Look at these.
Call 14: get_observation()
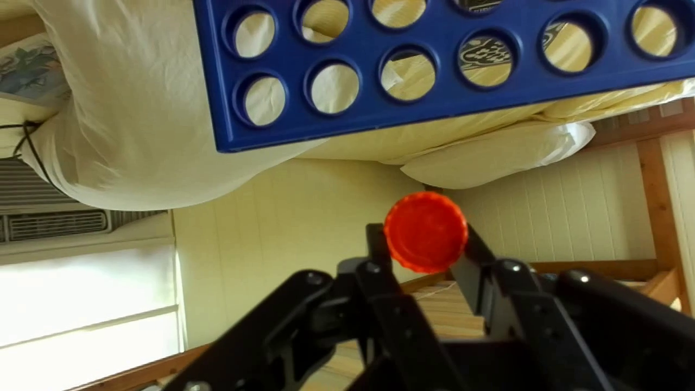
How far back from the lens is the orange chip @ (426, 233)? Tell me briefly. 15 cm or so.
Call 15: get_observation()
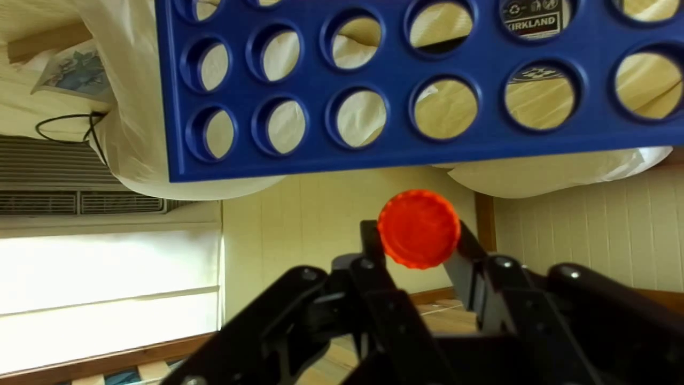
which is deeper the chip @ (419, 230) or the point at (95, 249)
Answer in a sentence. The point at (95, 249) is further away.
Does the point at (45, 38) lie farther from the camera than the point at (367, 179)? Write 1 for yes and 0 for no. 0
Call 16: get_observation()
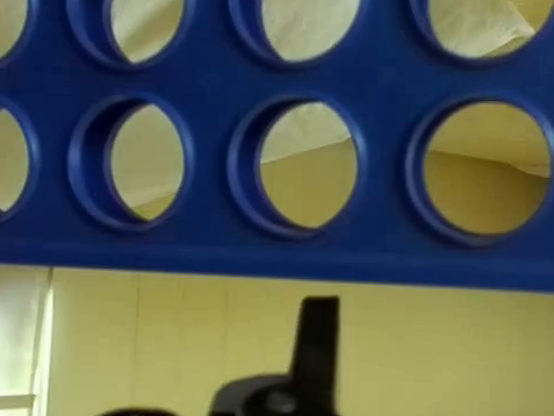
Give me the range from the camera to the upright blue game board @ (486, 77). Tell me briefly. 15 cm.
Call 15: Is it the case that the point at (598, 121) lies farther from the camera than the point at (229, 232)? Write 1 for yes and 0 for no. 0
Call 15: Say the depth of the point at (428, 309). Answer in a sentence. It's 162 cm away.
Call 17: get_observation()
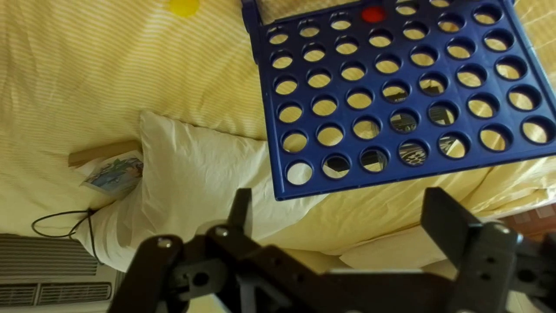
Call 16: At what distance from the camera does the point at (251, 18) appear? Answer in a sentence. That's 17 cm.
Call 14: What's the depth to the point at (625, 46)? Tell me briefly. Close to 16 cm.
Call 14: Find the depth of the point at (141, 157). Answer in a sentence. The depth is 48 cm.
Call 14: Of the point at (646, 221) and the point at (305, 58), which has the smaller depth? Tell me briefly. The point at (305, 58), I think.
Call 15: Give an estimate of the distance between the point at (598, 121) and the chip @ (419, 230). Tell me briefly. approx 7 cm
